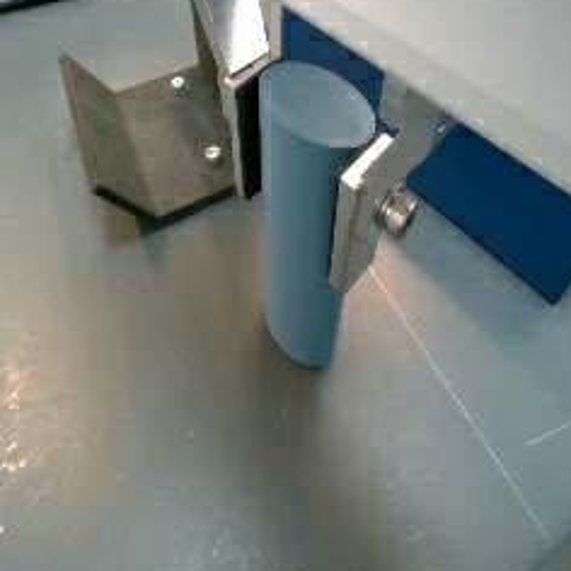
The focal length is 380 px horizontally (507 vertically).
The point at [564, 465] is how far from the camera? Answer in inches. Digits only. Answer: 6.6
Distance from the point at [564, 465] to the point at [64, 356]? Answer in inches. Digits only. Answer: 9.5
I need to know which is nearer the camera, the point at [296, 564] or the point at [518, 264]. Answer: point at [296, 564]
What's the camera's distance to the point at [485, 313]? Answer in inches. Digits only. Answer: 8.1
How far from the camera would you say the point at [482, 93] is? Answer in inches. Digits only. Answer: 2.6
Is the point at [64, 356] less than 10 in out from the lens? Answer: yes
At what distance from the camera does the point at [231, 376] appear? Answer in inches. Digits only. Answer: 7.3
